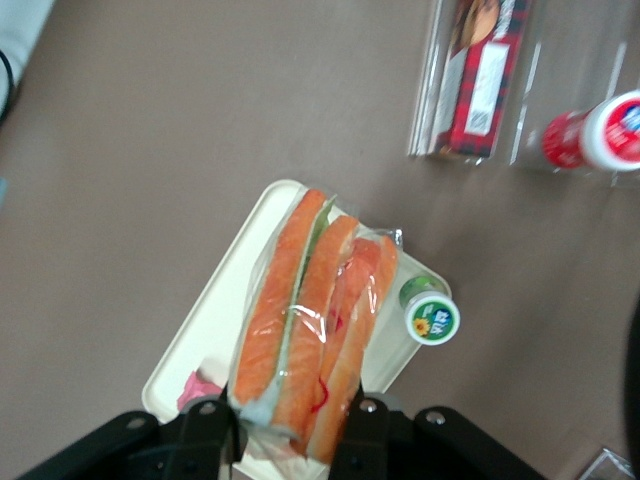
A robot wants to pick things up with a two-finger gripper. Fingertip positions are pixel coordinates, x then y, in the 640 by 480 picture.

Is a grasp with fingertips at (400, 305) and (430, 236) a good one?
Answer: No

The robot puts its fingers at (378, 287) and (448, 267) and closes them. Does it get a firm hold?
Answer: No

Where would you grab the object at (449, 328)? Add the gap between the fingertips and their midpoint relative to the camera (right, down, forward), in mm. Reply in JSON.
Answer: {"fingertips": [[396, 325], [458, 294]], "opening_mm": 76, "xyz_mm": [114, 77, 426]}

